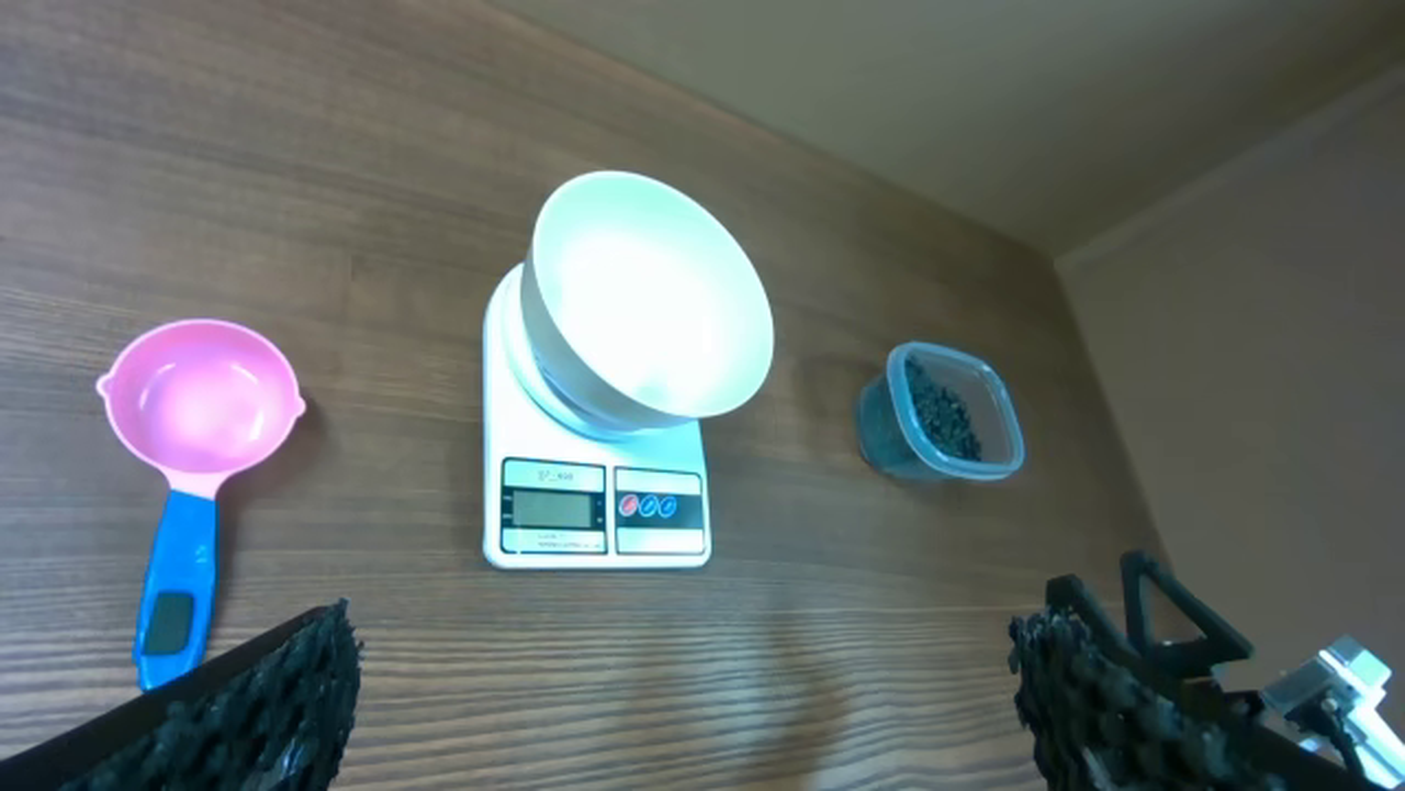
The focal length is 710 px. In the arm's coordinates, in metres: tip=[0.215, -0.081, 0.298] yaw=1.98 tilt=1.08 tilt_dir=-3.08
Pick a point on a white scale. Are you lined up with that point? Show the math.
White scale: pixel (593, 491)
Going straight down, the gripper lands at: (327, 751)
Offset right in the picture ~ 0.112 m
Offset up in the picture ~ 0.149 m
Picture right, in the arm's axes = (cos(yaw), sin(yaw)) = (cos(1.98), sin(1.98)) = (-0.398, 0.917)
Picture up, in the arm's axes = (-sin(yaw), cos(yaw)) = (-0.917, -0.398)
Move = offset right * picture right + offset up * picture up = 0.112 * (-0.398, 0.917) + 0.149 * (-0.917, -0.398) = (-0.181, 0.043) m
Goal = tip + move = (0.215, -0.081) + (-0.181, 0.043) = (0.034, -0.038) m
Length of the move = sqrt((-0.181)**2 + 0.043**2) = 0.186 m
Lined up (within 0.02 m)? 0.186 >= 0.02, so no
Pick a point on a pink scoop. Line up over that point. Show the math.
Pink scoop: pixel (198, 387)
Going straight down, the gripper lands at: (327, 751)
Offset right in the picture ~ -0.100 m
Offset up in the picture ~ 0.156 m
Picture right, in the arm's axes = (cos(yaw), sin(yaw)) = (cos(1.98), sin(1.98)) = (-0.398, 0.917)
Picture up, in the arm's axes = (-sin(yaw), cos(yaw)) = (-0.917, -0.398)
Move = offset right * picture right + offset up * picture up = -0.100 * (-0.398, 0.917) + 0.156 * (-0.917, -0.398) = (-0.103, -0.154) m
Goal = tip + move = (0.215, -0.081) + (-0.103, -0.154) = (0.112, -0.235) m
Length of the move = sqrt((-0.103)**2 + (-0.154)**2) = 0.185 m
Lined up before the move (within 0.02 m)? 0.185 >= 0.02, so no
